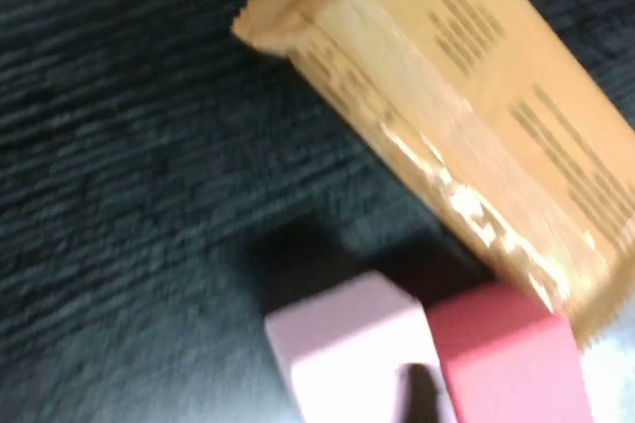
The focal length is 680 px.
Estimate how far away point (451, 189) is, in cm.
19.2
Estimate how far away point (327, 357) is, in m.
0.165
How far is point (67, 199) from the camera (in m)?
0.183
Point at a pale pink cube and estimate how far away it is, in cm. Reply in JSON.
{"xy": [349, 358], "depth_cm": 16.6}
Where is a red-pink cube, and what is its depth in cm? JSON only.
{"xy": [511, 382], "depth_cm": 17.9}
